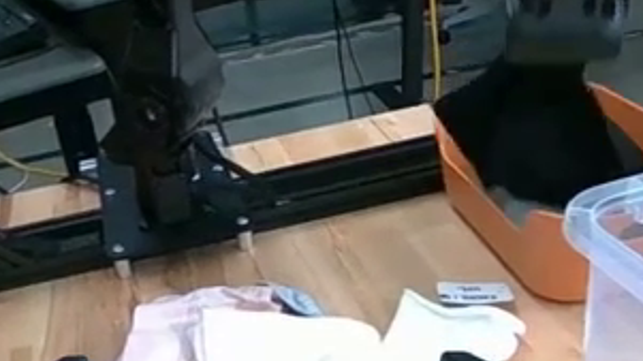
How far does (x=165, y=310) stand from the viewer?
17.92 inches

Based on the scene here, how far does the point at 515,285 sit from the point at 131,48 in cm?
33.0

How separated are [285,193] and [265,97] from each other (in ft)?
7.88

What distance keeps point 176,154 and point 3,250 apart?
166 millimetres

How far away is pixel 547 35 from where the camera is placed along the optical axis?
0.40m

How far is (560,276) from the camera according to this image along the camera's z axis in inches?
19.38

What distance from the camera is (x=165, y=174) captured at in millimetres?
558

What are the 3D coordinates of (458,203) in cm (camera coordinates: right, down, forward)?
(11.1, 2.1, 60.5)

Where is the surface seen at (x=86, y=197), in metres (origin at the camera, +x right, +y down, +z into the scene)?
(-0.236, 0.016, 0.675)

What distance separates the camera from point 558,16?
0.40 metres

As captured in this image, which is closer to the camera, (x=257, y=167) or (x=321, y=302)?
(x=321, y=302)

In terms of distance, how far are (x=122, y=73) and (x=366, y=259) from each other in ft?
0.78

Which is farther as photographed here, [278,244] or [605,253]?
[278,244]

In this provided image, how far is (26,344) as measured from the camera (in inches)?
19.21

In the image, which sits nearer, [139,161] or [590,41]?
[590,41]

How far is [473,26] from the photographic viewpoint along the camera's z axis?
3.48 m

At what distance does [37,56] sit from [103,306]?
1.640 feet

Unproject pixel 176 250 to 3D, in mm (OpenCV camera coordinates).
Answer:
(-123, 59, 573)

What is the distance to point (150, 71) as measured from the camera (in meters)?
0.51

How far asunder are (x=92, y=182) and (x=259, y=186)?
0.18m

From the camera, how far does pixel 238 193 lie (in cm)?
61.0

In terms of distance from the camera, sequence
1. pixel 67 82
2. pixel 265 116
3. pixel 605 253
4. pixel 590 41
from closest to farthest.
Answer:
1. pixel 605 253
2. pixel 590 41
3. pixel 67 82
4. pixel 265 116

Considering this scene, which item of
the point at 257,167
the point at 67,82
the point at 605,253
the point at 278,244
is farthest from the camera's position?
the point at 67,82
